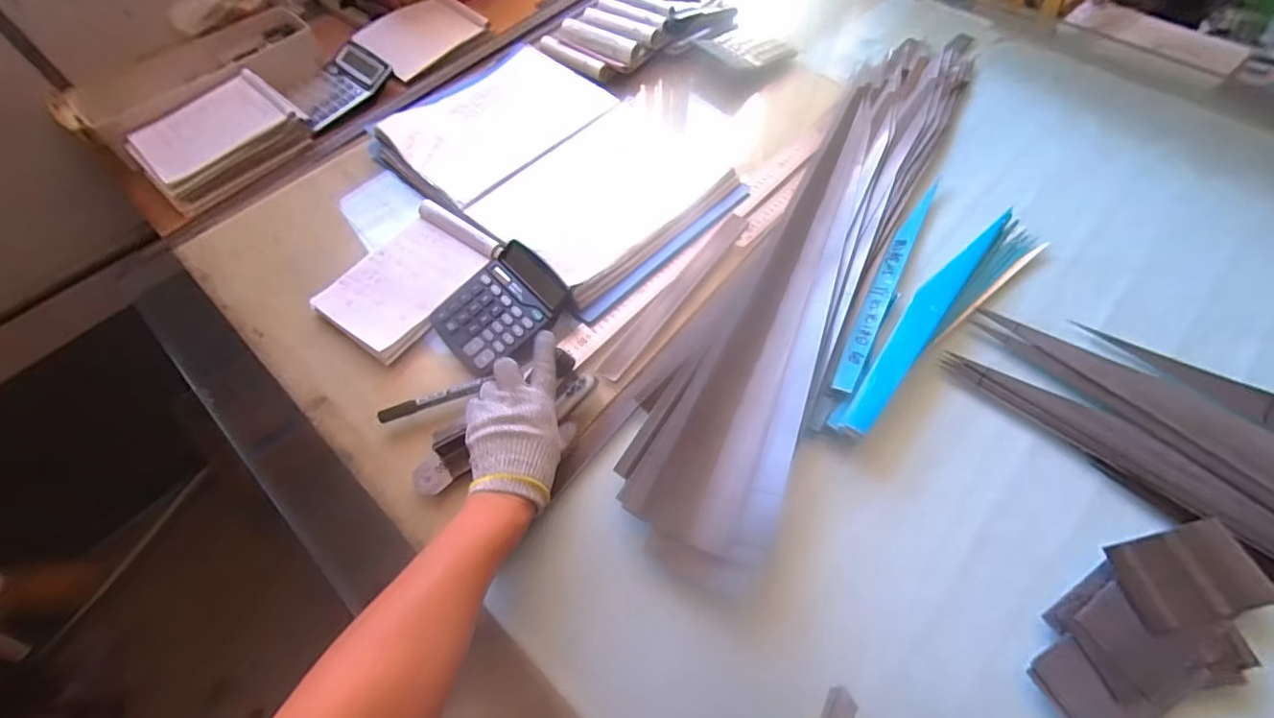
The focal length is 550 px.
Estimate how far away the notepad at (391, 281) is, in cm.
67.7
